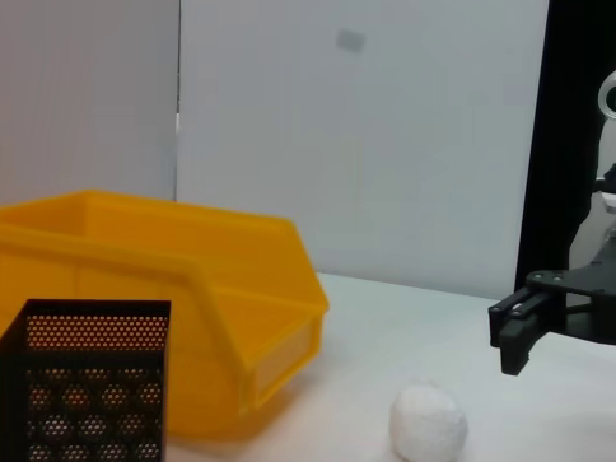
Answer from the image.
Query: When you look at this picture and think about how far things are from the camera, which would you say is nearer, point column 24, row 80 or point column 494, row 41? Reply in plain English.
Result: Point column 24, row 80, I think.
Query: Depth check: is point column 47, row 163 in front of point column 441, row 73 from the camera's point of view?
Result: Yes.
Query: Find which of point column 340, row 371 and point column 276, row 18 lies farther from the camera. Reply in plain English.
Result: Point column 276, row 18 is farther.
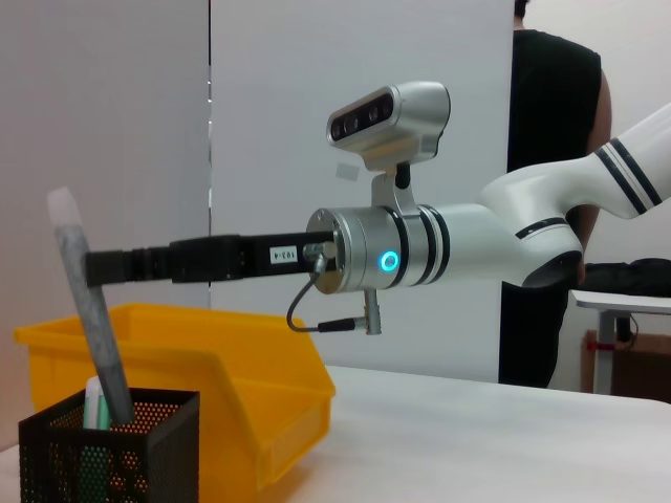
Query: When you look at this picture and think about how far things are from the camera, which would you say is nearer, point column 201, row 384 or point column 323, row 35? Reply in plain English.
Result: Point column 201, row 384, I think.
Query: Depth check: is point column 154, row 127 in front of point column 553, row 459 from the camera's point of view?
Result: No.
Query: Find which of point column 623, row 361 and point column 263, row 50 lies farther from the camera. Reply in plain English.
Result: Point column 623, row 361 is farther.
